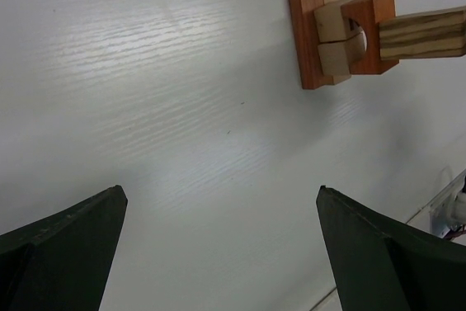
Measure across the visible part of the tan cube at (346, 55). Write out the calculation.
Physical size ≈ 4.1 cm
Edges: (321, 62), (365, 50)
Size in the image = √((365 - 321)² + (62 - 50)²) = 46 px
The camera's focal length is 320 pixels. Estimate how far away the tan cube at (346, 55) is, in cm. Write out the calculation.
Distance from the camera = focal length × physical size / size in the image = 320 × 4.1 / 46 = 28.5 cm
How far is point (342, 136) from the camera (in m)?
0.370
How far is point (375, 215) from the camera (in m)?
0.106
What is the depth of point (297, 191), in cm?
34.2
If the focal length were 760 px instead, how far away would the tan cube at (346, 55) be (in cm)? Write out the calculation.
Distance from the camera = focal length × physical size / size in the image = 760 × 4.1 / 46 = 67.7 cm
